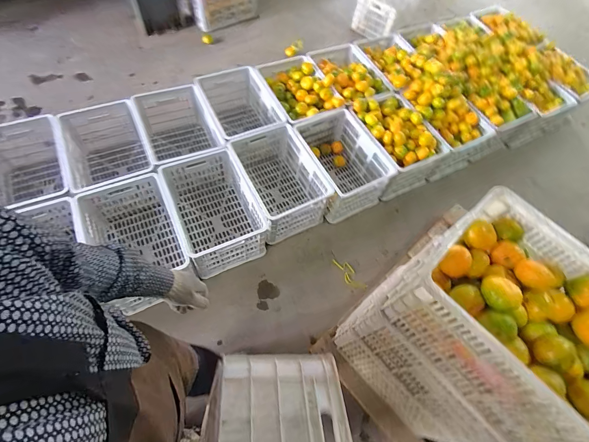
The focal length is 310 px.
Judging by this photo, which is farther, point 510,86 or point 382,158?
point 510,86

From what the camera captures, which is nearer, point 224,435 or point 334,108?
point 224,435

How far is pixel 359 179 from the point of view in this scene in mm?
1783

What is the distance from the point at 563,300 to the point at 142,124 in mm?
1960

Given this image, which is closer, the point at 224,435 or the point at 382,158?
the point at 224,435

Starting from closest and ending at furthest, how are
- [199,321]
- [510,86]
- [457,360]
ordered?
[457,360]
[199,321]
[510,86]

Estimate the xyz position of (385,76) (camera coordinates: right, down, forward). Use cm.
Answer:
(55.7, -88.3, 190.2)

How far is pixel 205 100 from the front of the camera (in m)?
1.804

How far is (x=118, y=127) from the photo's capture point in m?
1.761

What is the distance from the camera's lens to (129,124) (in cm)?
175.9

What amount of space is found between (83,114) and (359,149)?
4.908 feet

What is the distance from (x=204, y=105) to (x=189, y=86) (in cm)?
12.4

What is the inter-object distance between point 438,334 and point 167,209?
4.527ft

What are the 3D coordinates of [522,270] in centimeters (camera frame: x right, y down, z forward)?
(48.4, 10.5, 65.9)

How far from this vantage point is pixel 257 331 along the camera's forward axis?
141.8cm

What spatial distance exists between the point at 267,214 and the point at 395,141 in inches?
30.91

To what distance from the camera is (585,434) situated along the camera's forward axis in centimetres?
53.7

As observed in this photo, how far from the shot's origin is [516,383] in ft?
1.917

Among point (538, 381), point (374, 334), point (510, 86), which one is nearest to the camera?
point (538, 381)

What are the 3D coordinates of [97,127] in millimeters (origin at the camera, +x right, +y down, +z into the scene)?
(-1096, -521, 1727)

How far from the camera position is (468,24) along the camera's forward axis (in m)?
2.176

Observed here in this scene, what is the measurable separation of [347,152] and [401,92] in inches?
18.94

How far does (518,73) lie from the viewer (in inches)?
77.88
